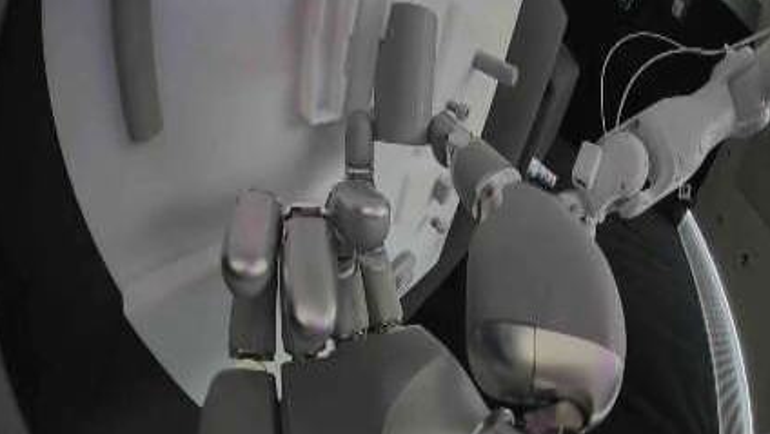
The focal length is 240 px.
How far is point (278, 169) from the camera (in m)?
0.124
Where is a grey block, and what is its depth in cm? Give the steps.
Position in the image: (405, 71)
Opposite edges: (375, 70), (435, 75)
Span in pixels = sqrt((435 - 375)^2 + (75 - 70)^2) = 60 px
True span: about 3.2 cm
Depth = focal length * true span / span in pixels = 240 * 3.2 / 60 = 12.8 cm
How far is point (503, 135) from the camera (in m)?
0.444
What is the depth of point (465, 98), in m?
0.248
